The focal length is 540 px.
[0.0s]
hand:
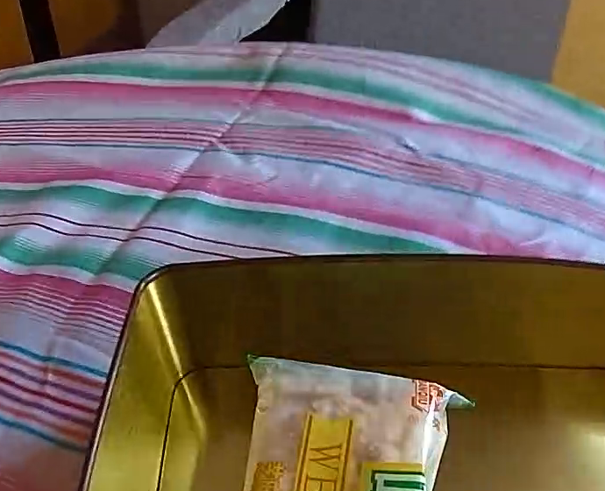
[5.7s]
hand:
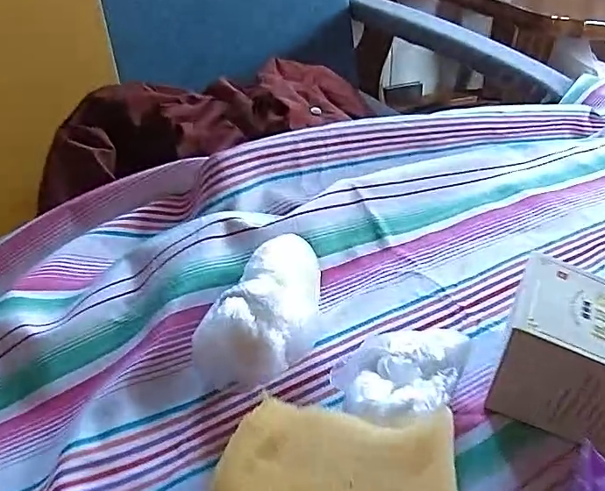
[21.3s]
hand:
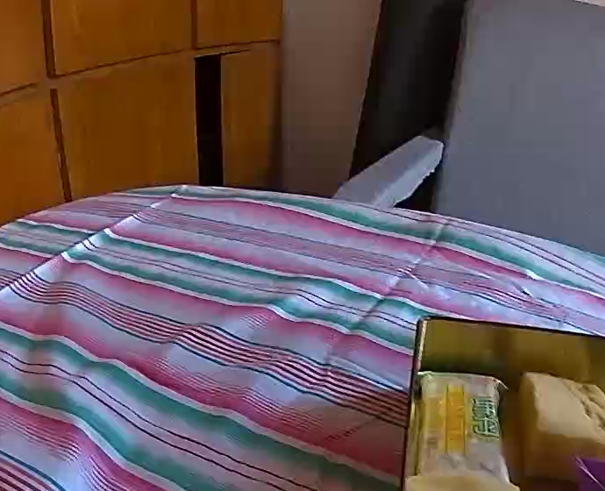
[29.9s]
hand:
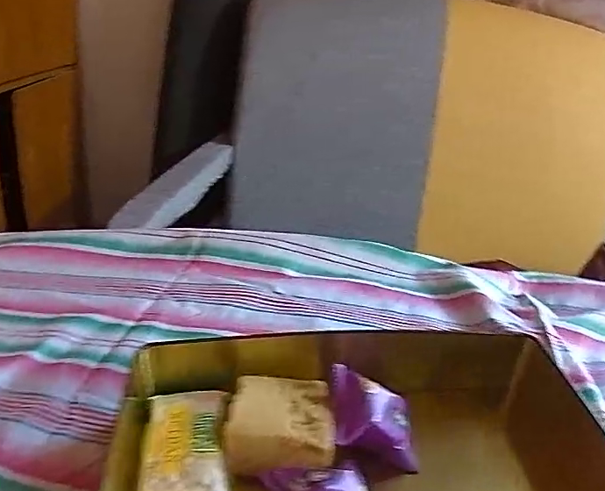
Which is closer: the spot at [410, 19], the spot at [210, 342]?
the spot at [210, 342]
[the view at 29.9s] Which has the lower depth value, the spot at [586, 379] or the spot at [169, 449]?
the spot at [169, 449]
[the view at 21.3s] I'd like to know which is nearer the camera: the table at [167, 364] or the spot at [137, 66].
the table at [167, 364]
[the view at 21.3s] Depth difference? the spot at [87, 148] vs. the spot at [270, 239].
31.9 centimetres
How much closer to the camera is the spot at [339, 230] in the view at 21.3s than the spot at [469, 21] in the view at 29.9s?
40.4 centimetres
